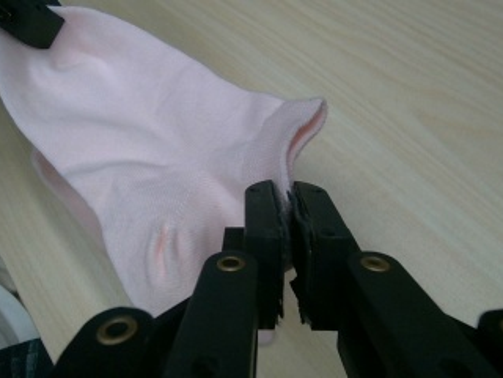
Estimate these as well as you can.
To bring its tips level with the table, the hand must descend 2.9 in.
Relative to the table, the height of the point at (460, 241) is 0.0 in.
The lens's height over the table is 7.1 in.
